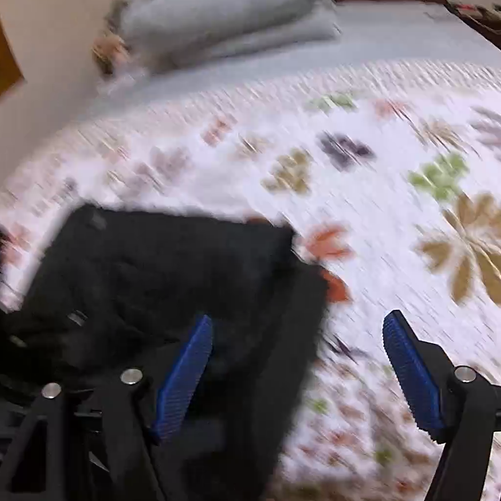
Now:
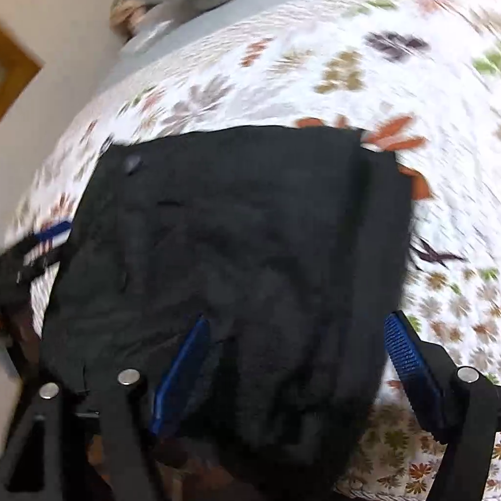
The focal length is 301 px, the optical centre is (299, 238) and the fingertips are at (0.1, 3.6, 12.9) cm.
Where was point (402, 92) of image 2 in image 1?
[340, 201]
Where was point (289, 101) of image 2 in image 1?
[240, 191]
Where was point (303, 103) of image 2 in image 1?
[251, 196]
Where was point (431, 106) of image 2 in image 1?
[363, 218]
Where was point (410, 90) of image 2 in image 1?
[348, 199]
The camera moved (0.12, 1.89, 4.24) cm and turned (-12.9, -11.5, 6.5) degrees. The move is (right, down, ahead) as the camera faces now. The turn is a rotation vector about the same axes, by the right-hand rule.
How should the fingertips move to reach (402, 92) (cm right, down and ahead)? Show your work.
Match in image 1: (340, 201)
Lens distortion: too large to triangulate
Depth ≈ 24.4 cm
Right of the camera ≈ 9.6 cm
Down from the camera ≈ -13.6 cm
Offset = (right, down, depth) - fingertips = (9.6, -13.6, 24.4) - (0.1, 3.6, 12.9) = (9.5, -17.2, 11.5) cm
If I closed now, would that point be between the fingertips? no
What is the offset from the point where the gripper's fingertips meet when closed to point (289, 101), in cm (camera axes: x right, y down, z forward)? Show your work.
Match in image 1: (240, 191)
Lens distortion: too large to triangulate
Depth ≈ 31.1 cm
Right of the camera ≈ -1.0 cm
Down from the camera ≈ -15.3 cm
Offset = (right, down, depth) - fingertips = (-1.0, -15.3, 31.1) - (0.1, 3.6, 12.9) = (-1.1, -18.9, 18.2) cm
If I closed now, would that point be between the fingertips? no
